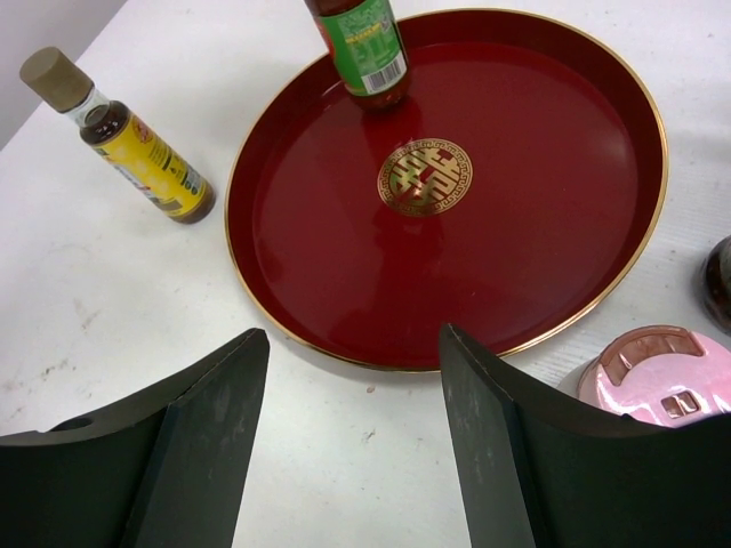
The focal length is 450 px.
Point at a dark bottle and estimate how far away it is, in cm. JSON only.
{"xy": [359, 29], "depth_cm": 28.4}
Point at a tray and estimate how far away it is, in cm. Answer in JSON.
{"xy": [359, 256], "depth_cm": 31.7}
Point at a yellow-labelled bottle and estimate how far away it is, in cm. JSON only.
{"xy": [120, 137], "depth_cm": 29.8}
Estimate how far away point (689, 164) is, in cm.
28.4
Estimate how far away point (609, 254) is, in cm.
26.9
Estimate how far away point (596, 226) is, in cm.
27.9
